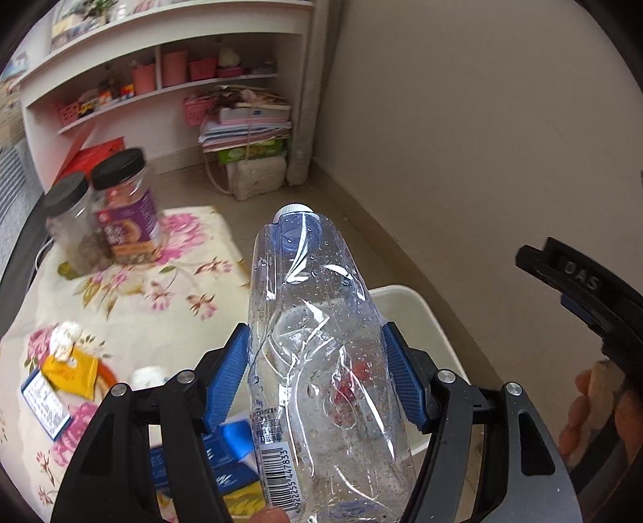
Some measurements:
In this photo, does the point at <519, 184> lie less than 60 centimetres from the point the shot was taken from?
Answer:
yep
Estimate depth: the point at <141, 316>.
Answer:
27.5 centimetres
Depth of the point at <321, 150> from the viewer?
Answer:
92.6 centimetres
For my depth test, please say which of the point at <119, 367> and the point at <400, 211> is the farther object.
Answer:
the point at <400, 211>
